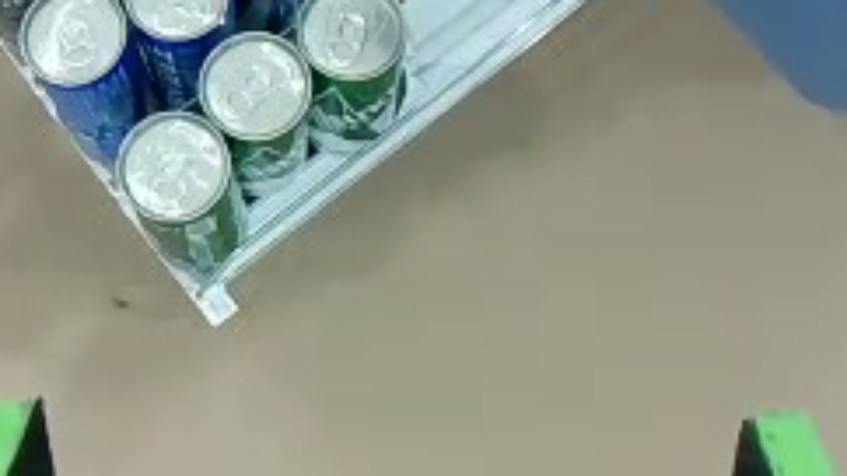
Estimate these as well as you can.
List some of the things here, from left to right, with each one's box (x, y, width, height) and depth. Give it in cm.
1. green soda can: [116, 112, 129, 164]; 56.3 cm
2. green soda can: [200, 32, 112, 168]; 57.6 cm

